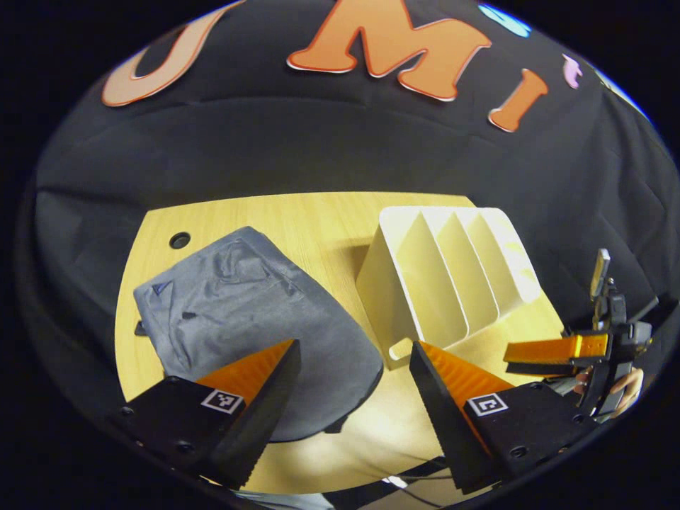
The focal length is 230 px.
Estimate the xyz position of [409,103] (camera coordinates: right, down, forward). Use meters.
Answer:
(0.153, -0.404, 0.401)

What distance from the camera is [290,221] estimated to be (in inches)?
22.82

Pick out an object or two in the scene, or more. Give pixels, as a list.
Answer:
- small triangular logo (160,287)
- schoolbag (256,319)

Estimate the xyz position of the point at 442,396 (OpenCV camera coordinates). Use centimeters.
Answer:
(4.5, 7.3, 7.6)

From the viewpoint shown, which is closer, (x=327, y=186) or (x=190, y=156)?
(x=190, y=156)

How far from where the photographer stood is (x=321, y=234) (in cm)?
56.6

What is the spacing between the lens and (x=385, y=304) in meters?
0.35

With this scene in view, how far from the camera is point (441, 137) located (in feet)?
1.70

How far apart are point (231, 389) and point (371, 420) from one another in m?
0.35

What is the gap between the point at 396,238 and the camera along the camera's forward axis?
1.397ft

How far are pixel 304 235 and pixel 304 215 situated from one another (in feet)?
0.27

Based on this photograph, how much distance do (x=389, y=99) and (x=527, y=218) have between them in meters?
1.11

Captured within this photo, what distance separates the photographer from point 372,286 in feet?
1.30

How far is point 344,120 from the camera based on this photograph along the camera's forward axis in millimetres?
428

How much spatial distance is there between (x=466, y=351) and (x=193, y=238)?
2.343 feet

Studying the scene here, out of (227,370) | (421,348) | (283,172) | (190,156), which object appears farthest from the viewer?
(283,172)

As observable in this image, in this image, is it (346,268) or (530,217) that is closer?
(346,268)

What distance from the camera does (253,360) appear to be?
0.11 meters
